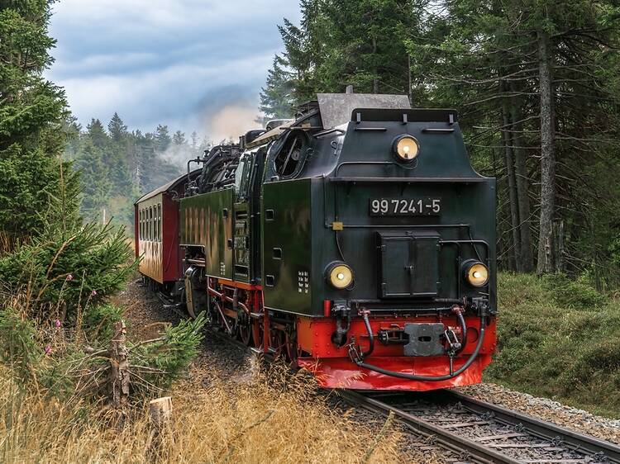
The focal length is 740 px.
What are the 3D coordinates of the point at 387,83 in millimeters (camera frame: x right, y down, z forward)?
(2534, -4864, 24297)

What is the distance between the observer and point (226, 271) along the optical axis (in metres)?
10.8

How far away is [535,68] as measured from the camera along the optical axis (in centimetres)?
1689

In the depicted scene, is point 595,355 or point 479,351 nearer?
point 479,351

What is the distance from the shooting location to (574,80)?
17.1 metres

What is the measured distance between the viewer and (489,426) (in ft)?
23.5

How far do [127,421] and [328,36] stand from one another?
2082cm

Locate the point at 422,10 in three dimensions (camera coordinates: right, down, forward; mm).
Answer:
(3360, -6658, 22234)

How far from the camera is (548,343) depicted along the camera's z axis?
10992 mm

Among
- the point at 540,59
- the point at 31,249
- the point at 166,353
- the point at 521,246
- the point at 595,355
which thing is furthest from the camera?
the point at 521,246

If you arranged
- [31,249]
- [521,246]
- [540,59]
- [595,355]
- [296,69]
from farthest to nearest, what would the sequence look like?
[296,69] > [521,246] > [540,59] > [595,355] > [31,249]

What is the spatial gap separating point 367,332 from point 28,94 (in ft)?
24.5

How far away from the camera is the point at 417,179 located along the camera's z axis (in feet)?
25.7

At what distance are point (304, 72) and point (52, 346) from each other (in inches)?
953

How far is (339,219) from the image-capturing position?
772 cm

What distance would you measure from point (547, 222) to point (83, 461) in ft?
45.6

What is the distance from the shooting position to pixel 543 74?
56.1ft

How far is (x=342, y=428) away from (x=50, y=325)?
10.5 ft

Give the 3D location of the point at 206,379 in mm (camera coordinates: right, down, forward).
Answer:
(-1355, 1927, 9680)

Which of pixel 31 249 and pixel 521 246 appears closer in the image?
pixel 31 249

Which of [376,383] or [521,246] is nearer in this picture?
[376,383]

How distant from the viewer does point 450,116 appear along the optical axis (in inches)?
328

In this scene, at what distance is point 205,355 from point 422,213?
5220 mm
